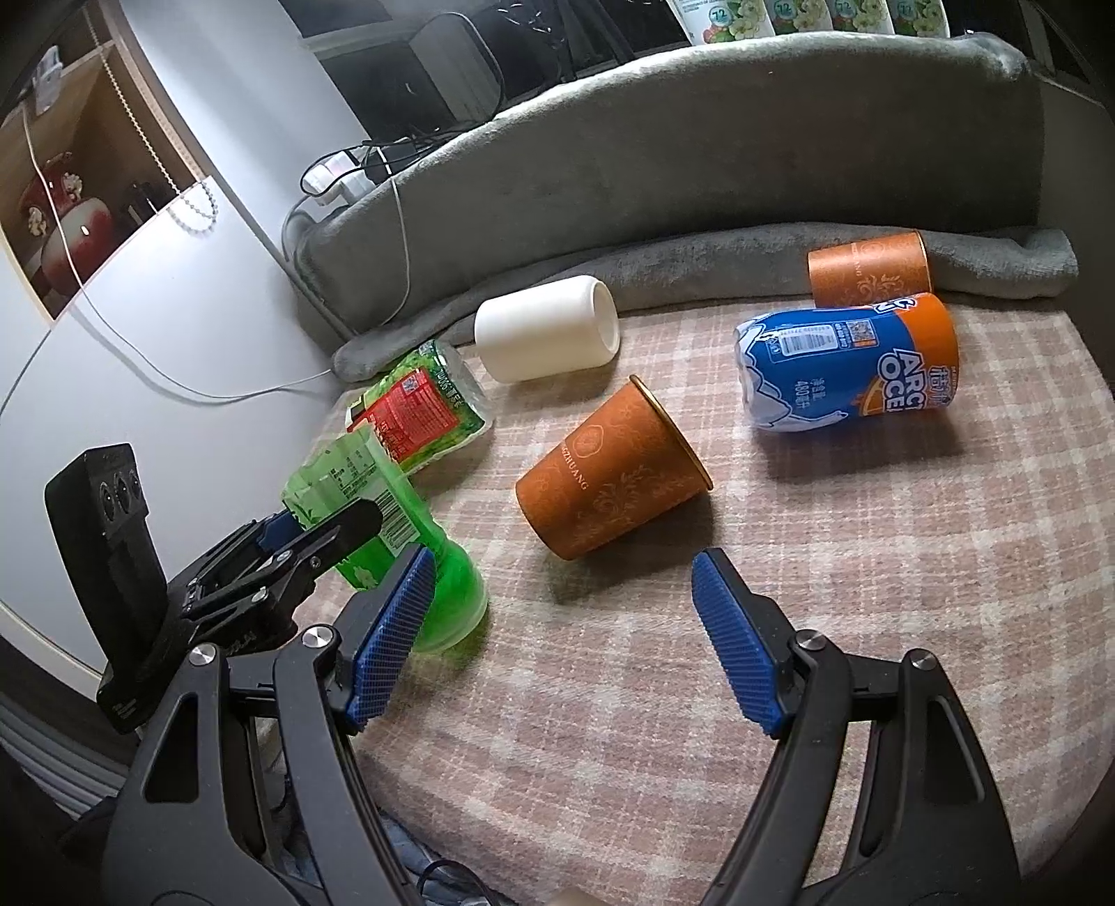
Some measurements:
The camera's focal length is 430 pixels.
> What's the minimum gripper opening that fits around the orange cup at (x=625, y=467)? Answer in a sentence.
The width of the orange cup at (x=625, y=467) is 56 millimeters.
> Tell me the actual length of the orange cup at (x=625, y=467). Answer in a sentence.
Taking its longest dimension, the orange cup at (x=625, y=467) measures about 83 millimeters.
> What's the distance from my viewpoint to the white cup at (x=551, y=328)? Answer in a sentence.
Relative to the camera, the white cup at (x=551, y=328) sits at a depth of 298 millimeters.
